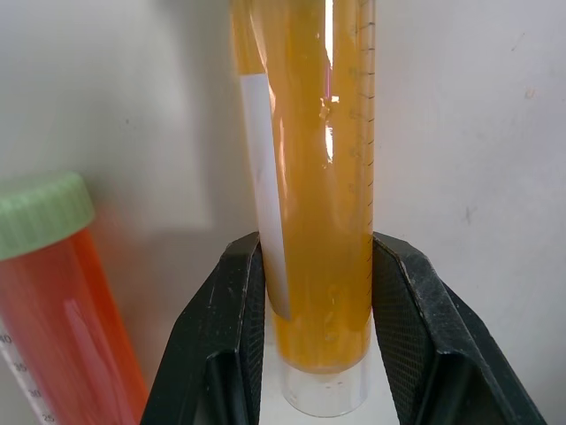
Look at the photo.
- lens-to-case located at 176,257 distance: Can't see any case
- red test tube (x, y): 62,291
